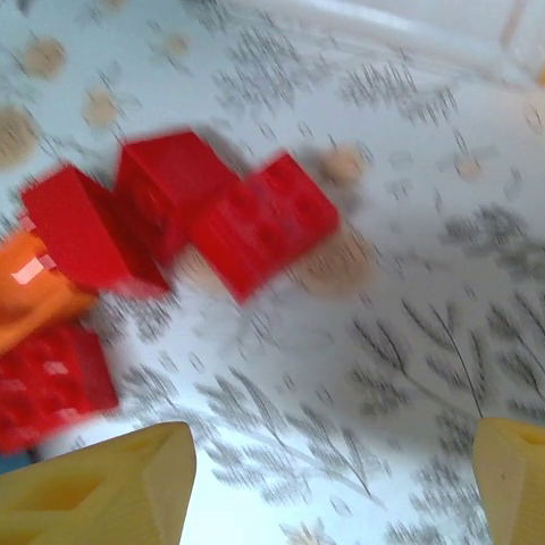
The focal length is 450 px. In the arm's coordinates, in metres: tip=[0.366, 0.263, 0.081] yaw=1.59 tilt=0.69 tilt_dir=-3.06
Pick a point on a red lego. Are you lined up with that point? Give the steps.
Red lego: at (274, 215)
Spot straight below the gripper: (342, 419)
Offset right in the image ≈ -0.021 m
Offset up in the image ≈ 0.067 m
Image right, in the arm's axes = (cos(yaw), sin(yaw)) = (cos(1.59), sin(1.59)) = (-0.019, 1.000)
Image up, in the arm's axes = (-sin(yaw), cos(yaw)) = (-1.000, -0.019)
Move = offset right × image right + offset up × image up = -0.021 × (-0.019, 1.000) + 0.067 × (-1.000, -0.019) = (-0.067, -0.022) m
New position = tip + move = (0.366, 0.263) + (-0.067, -0.022) = (0.299, 0.241) m
Length of the move = √((-0.067)² + (-0.022)²) = 0.071 m
Lined up (within 0.02 m)? 0.071 ≥ 0.02, so no
